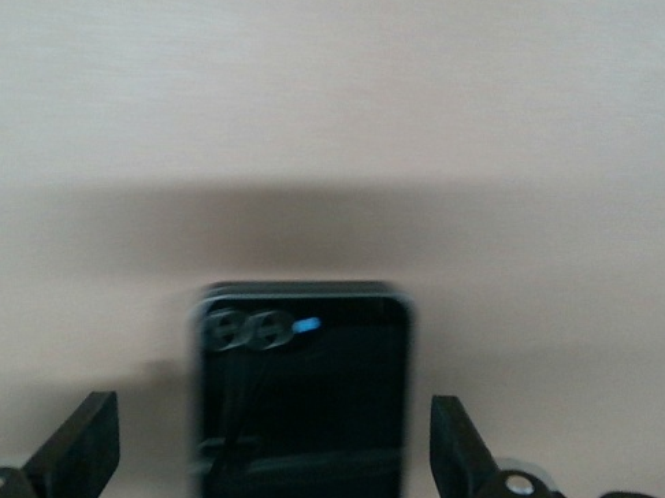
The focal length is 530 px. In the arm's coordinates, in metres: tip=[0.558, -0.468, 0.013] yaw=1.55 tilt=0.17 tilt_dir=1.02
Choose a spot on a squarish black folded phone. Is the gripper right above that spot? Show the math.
Squarish black folded phone: at (303, 401)
Spot straight below the gripper: (276, 406)
Gap right in the image ≈ 0.009 m
Gap up in the image ≈ 0.001 m
Image right, in the arm's axes = (cos(yaw), sin(yaw)) = (cos(1.55), sin(1.55)) = (0.021, 1.000)
Image up, in the arm's axes = (-sin(yaw), cos(yaw)) = (-1.000, 0.021)
Move = gap right × image right + gap up × image up = 0.009 × (0.021, 1.000) + 0.001 × (-1.000, 0.021) = (-0.001, 0.009) m
New position = tip + move = (0.558, -0.468) + (-0.001, 0.009) = (0.557, -0.459) m
Distance to move = √((-0.001)² + 0.009²) = 0.009 m
Lined up (within 0.02 m)? 0.009 < 0.02, so yes
